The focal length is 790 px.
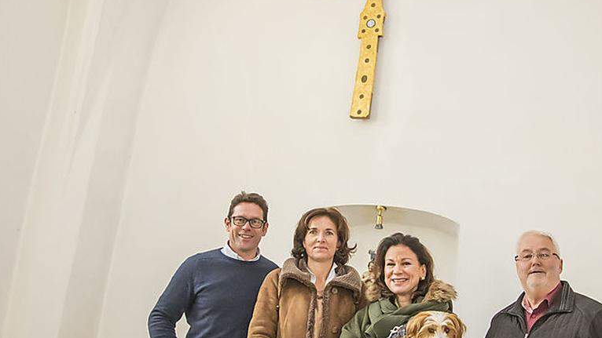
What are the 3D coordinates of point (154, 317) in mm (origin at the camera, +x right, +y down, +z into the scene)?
(-697, 710, 3801)

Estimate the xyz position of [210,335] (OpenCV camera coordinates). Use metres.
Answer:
(-0.43, 0.78, 3.73)

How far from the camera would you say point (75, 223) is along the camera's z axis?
16.8 feet

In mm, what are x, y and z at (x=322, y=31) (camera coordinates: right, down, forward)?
(146, -915, 5253)

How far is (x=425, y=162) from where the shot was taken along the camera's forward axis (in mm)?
4653

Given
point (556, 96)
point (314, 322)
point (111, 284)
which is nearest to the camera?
point (314, 322)

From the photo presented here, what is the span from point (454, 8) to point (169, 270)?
2478 millimetres

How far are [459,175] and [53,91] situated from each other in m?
2.74

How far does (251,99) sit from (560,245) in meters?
2.24

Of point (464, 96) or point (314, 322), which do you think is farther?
point (464, 96)

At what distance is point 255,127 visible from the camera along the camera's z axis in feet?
17.1

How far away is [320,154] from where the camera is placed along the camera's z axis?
4950mm

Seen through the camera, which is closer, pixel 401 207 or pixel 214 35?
pixel 401 207

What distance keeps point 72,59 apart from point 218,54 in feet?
3.14

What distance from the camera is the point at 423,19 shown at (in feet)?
16.3

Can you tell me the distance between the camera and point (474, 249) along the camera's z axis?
14.3 feet

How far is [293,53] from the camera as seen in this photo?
17.3 ft

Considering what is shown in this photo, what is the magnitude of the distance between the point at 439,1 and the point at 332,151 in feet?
3.87

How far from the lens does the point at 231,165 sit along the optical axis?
5190mm

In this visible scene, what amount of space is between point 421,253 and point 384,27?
2.31m

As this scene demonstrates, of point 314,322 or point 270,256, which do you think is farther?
point 270,256

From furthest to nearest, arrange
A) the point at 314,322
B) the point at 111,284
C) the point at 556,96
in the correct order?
the point at 111,284 → the point at 556,96 → the point at 314,322

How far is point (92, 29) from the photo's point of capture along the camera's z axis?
529cm
